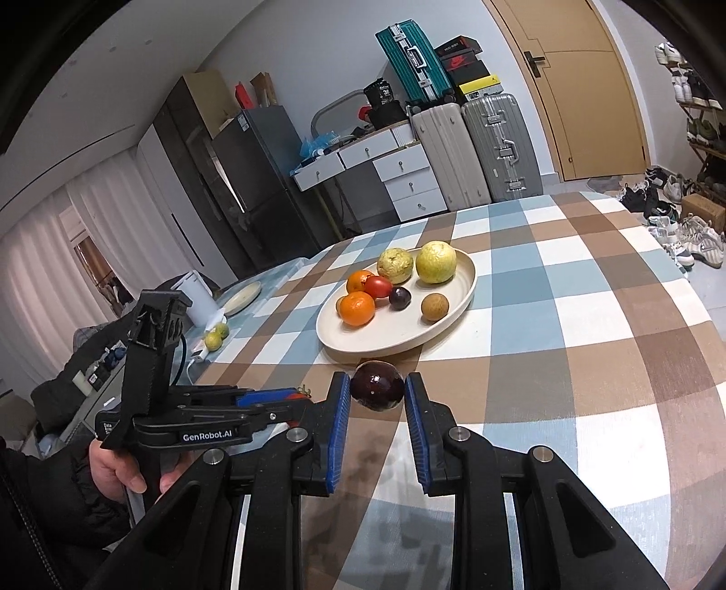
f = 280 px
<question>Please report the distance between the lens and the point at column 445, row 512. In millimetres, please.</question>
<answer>about 132 millimetres</answer>
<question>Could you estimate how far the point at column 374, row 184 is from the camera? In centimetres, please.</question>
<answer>about 213.2 centimetres</answer>
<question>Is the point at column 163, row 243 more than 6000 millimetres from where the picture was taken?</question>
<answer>no</answer>
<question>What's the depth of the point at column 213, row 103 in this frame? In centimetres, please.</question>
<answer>about 172.3 centimetres</answer>
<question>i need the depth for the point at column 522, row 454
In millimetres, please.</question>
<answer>about 72 millimetres</answer>
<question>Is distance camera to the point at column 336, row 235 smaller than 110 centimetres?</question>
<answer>no</answer>
